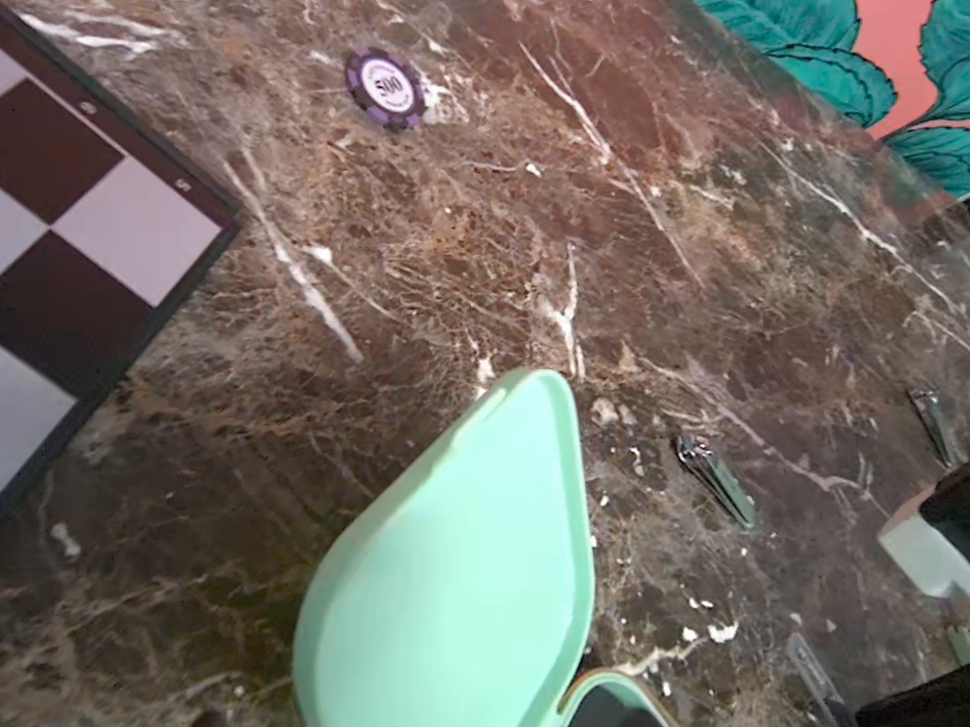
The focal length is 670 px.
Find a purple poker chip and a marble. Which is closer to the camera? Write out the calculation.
Purple poker chip: pixel (385, 84), depth ~ 29.9 cm
Marble: pixel (636, 221), depth ~ 37.5 cm
Compare the depths: 29.9 < 37.5
Closer to the camera: purple poker chip
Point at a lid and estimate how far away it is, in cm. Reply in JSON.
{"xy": [444, 622], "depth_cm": 16.9}
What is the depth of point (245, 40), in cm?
26.8
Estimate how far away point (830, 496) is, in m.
0.38
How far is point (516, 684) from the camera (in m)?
0.20
